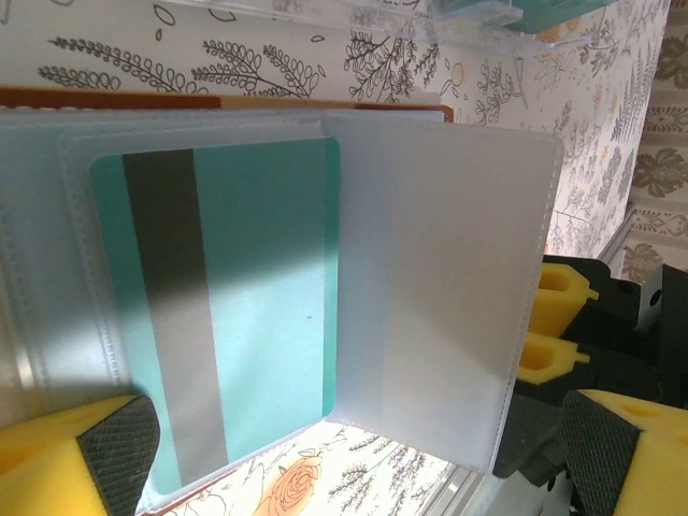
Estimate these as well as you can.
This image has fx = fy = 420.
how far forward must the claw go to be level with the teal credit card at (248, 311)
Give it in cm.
Approx. 1.6 cm.
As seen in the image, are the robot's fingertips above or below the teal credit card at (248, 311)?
The robot's fingertips appear below the teal credit card at (248, 311) in the image.
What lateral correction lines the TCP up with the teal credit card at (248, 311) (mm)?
I'd say 26 mm to the left.
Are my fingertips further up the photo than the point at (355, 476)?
Yes.
